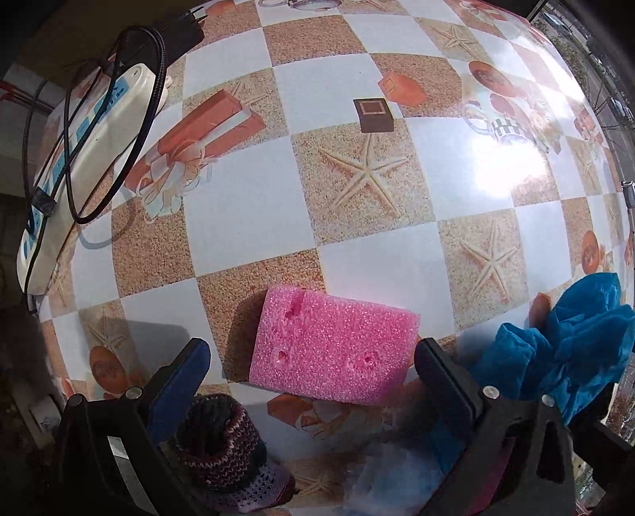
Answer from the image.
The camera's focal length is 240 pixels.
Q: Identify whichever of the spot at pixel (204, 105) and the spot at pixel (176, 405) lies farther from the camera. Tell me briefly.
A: The spot at pixel (204, 105) is deeper.
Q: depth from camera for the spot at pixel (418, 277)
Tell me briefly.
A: Somewhere near 100 mm.
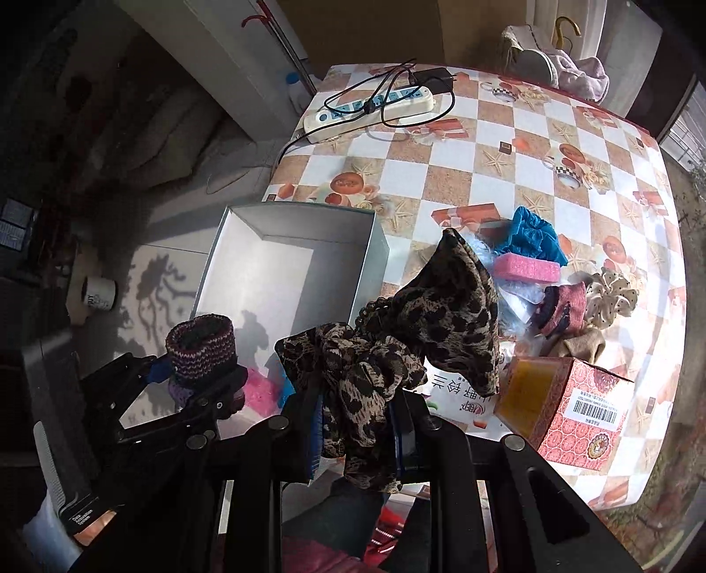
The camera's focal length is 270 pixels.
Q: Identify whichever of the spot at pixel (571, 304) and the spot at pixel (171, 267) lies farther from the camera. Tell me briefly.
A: The spot at pixel (171, 267) is deeper.
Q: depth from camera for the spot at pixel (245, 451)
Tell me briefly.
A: Somewhere near 62 mm.
